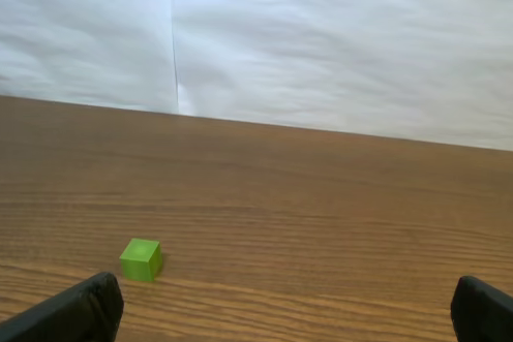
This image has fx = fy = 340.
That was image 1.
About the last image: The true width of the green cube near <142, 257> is 3 centimeters.
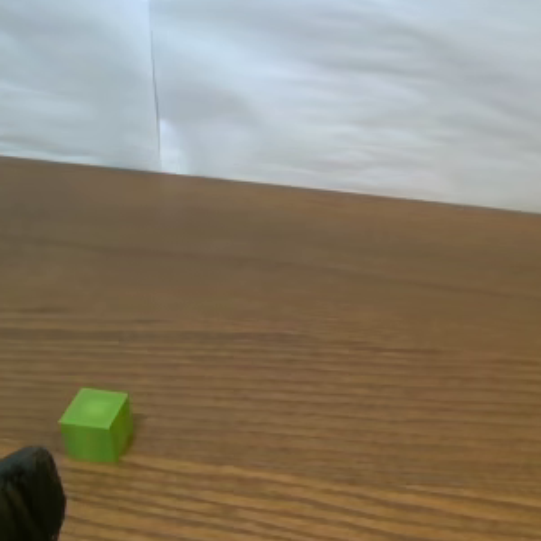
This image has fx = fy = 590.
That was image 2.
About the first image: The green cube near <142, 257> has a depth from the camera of 29 centimeters.
